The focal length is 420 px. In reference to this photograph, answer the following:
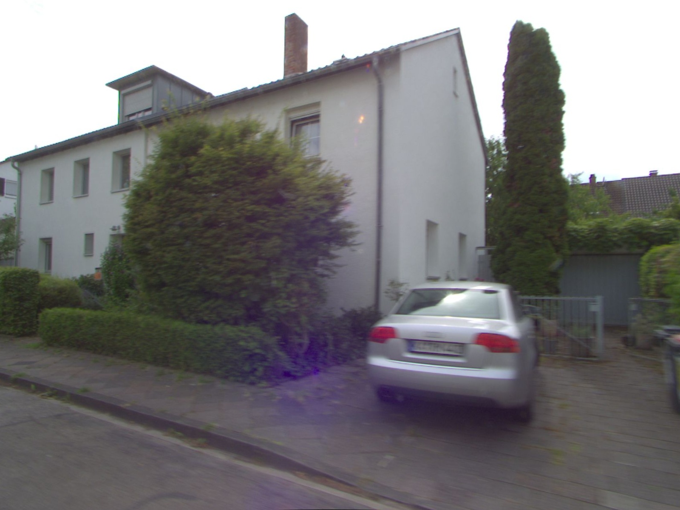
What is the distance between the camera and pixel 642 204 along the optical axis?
36399mm

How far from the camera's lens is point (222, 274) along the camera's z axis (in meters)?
6.10

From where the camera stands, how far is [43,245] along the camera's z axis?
16499mm

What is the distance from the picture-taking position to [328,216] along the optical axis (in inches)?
276

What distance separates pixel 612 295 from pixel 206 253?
496 inches

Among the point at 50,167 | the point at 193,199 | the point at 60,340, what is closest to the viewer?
the point at 193,199

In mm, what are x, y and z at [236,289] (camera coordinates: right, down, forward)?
(-1530, 489, 6107)

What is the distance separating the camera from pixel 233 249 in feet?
19.9

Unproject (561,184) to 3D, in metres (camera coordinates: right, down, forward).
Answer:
(5.85, -1.79, 11.27)

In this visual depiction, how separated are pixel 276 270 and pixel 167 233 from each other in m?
1.82

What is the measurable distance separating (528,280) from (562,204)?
2.14m

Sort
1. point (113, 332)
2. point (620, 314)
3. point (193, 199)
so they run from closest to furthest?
point (193, 199)
point (113, 332)
point (620, 314)

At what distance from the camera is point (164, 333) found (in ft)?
21.1

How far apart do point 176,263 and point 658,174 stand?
149ft

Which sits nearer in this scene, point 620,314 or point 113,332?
point 113,332

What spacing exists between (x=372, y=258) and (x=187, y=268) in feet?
13.8

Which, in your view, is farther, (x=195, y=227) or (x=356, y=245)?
(x=356, y=245)

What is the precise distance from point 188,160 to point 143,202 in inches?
42.4

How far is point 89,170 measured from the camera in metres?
15.6

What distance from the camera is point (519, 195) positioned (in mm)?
11710

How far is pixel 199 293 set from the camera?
6.53m

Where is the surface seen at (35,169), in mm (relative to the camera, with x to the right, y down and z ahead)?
(-12579, -3386, 16902)

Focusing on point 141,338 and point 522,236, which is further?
point 522,236
